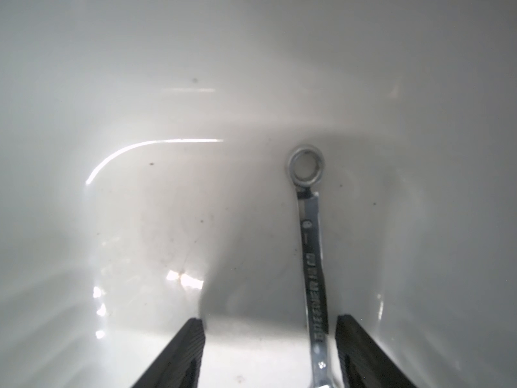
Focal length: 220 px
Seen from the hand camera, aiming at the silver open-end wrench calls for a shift up.
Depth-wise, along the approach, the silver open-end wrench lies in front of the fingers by 1.8 cm.
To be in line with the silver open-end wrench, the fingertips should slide 1.8 cm right.
